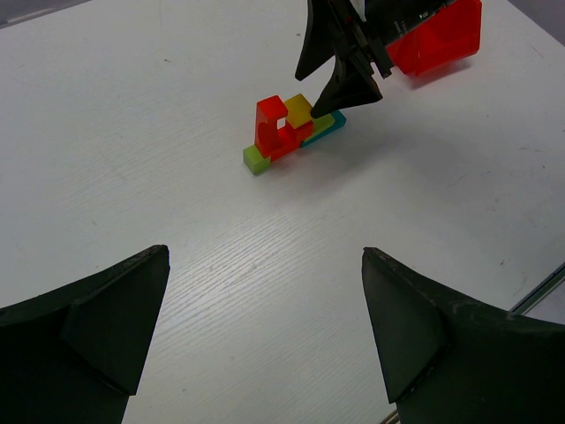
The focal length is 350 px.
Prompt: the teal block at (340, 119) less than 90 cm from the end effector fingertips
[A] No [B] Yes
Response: B

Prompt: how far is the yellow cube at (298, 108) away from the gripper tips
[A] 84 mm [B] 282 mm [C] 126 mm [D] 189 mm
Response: B

